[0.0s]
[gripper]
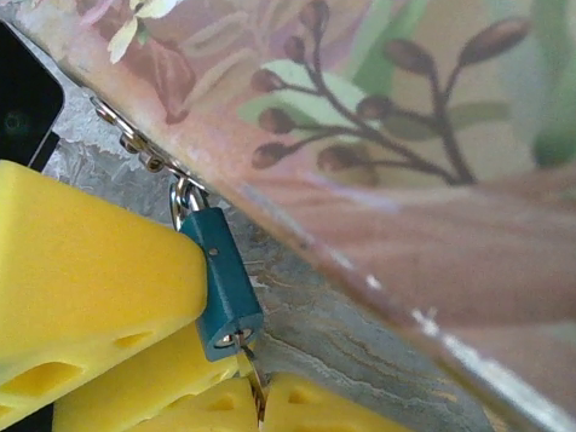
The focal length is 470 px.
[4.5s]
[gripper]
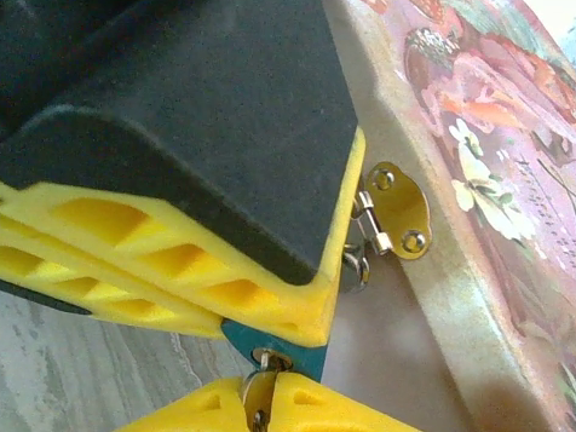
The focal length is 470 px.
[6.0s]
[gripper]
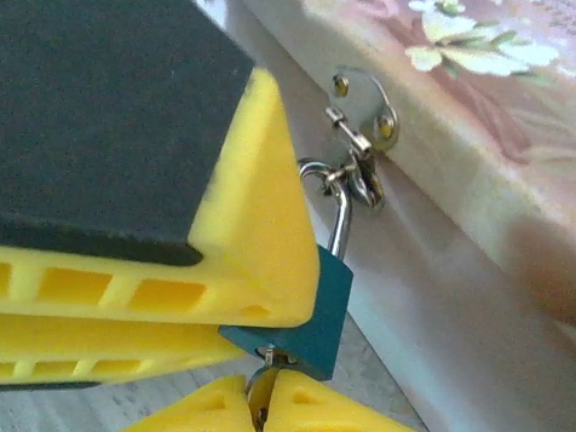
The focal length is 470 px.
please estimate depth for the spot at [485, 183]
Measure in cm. 8 centimetres
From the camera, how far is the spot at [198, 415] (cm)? 7 centimetres
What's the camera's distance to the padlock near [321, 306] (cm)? 9 centimetres
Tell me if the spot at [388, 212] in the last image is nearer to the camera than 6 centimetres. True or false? false
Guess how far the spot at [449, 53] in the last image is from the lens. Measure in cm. 10 centimetres
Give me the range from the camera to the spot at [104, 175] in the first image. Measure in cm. 24 centimetres
